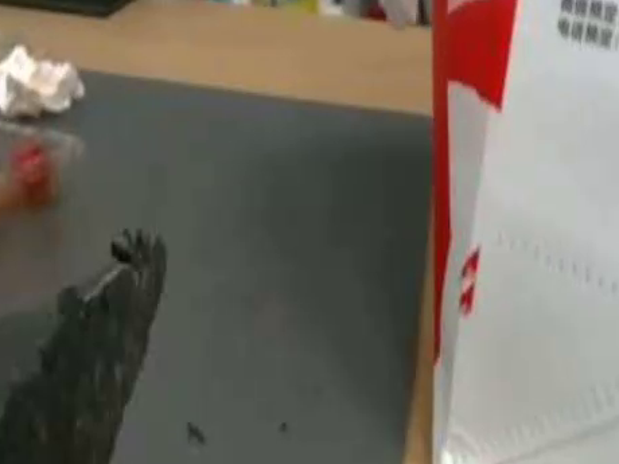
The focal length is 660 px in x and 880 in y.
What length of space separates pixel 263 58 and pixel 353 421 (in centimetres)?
43.8

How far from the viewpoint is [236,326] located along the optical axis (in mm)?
373

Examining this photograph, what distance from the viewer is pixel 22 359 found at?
0.291 ft

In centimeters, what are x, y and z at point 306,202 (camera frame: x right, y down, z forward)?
(-0.1, -1.6, 47.8)

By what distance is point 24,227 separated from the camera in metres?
0.443

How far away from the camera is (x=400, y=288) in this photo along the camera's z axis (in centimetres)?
40.1

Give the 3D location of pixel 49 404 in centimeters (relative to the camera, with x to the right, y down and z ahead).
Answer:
(-3.3, 1.7, 8.8)

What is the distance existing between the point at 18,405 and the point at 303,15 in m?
0.770

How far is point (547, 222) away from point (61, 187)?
361 millimetres

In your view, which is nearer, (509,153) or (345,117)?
(509,153)

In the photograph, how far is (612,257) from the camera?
0.221m

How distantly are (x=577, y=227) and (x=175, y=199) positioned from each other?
312 mm

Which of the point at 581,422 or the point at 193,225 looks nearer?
the point at 581,422

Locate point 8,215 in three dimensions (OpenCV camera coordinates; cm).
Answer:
(-19.5, -0.7, 45.3)

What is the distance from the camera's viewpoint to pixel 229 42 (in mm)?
732

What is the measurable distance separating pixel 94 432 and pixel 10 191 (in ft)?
1.183

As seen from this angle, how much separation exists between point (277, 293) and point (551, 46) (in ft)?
0.712

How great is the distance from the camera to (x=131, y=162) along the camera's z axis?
516mm

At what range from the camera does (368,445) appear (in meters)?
0.307

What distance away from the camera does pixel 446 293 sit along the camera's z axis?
284mm

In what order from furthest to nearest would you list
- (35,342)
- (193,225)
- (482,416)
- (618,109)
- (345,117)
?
(345,117), (193,225), (482,416), (618,109), (35,342)

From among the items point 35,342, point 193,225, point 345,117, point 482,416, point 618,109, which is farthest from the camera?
point 345,117
